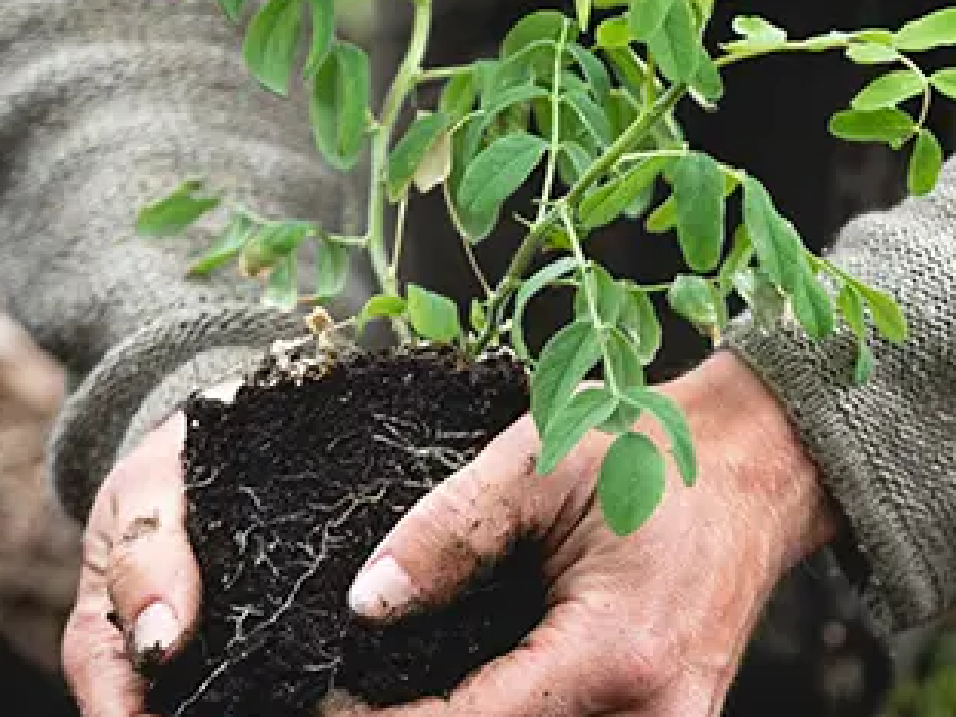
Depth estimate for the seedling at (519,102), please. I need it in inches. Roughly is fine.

35 in

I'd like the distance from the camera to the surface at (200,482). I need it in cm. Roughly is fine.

91 cm

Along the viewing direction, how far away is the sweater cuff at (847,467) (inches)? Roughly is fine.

36 in

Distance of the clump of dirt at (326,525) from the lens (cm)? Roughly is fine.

90 cm

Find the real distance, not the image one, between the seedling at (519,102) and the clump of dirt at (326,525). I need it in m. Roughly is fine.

0.12 m

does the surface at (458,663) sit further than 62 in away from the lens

no

